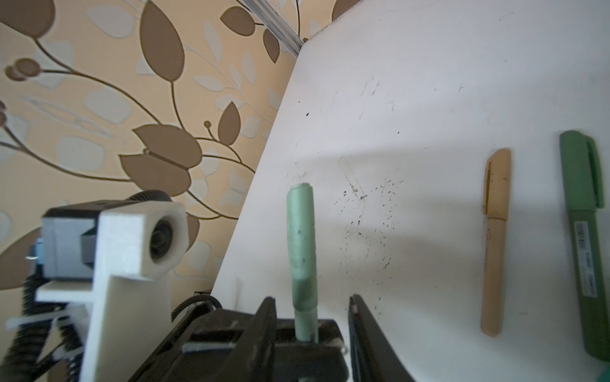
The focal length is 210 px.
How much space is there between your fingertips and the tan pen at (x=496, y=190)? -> 0.183 meters away.
